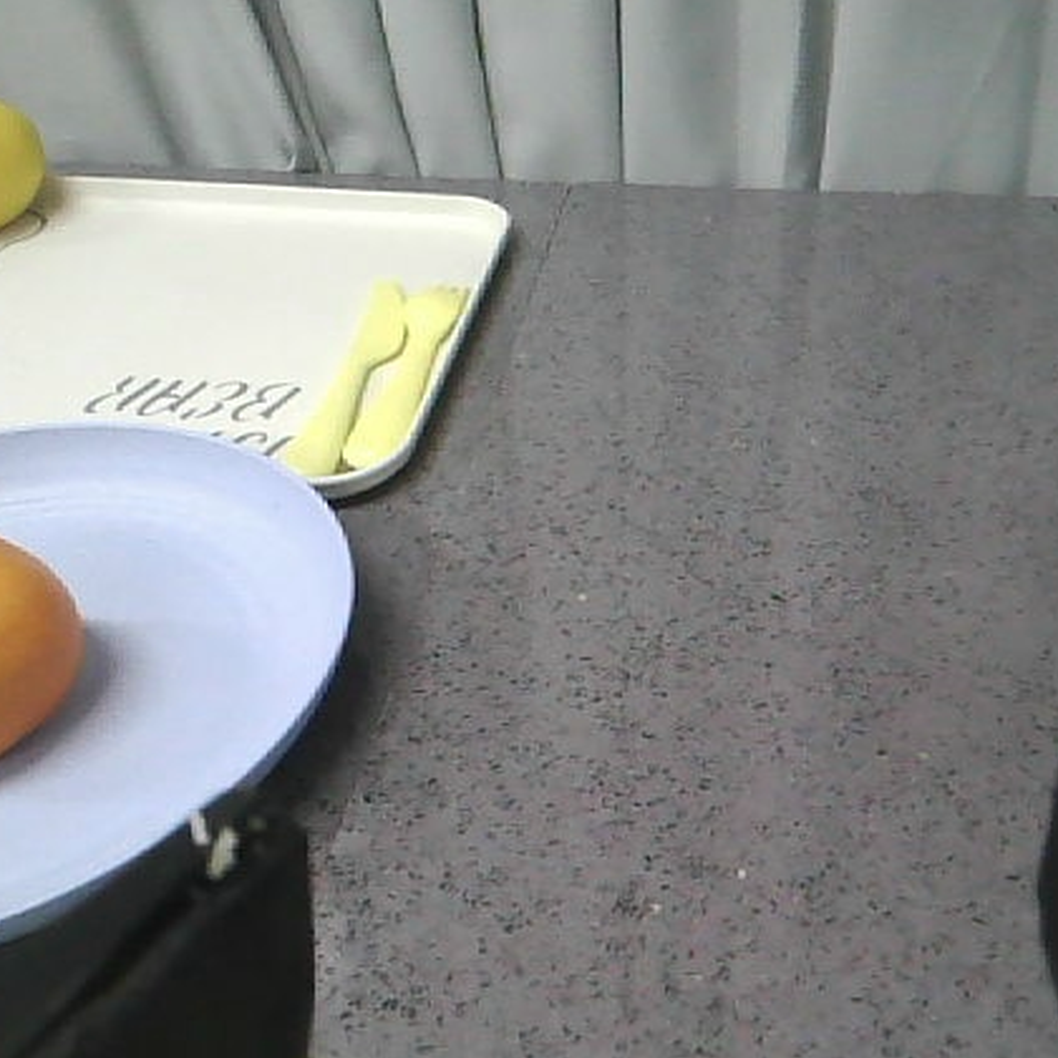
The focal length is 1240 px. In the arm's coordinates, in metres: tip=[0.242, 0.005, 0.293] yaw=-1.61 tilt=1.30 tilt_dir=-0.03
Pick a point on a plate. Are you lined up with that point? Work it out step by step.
Plate: pixel (175, 608)
Where the gripper would land, going straight down: below the image
Error right in the image ≈ -0.169 m
Error up in the image ≈ 0.247 m
Image right, in the arm's axes = (cos(yaw), sin(yaw)) = (cos(-1.61), sin(-1.61)) = (-0.039, -0.999)
Image up, in the arm's axes = (-sin(yaw), cos(yaw)) = (0.999, -0.039)
Move = error right · image right + error up · image up = -0.169 · (-0.039, -0.999) + 0.247 · (0.999, -0.039) = (0.253, 0.159) m
Target = tip + move = (0.242, 0.005) + (0.253, 0.159) = (0.495, 0.164) m
Distance to move = √(0.253² + 0.159²) = 0.299 m
Lined up (within 0.02 m)? 0.299 ≥ 0.02, so no
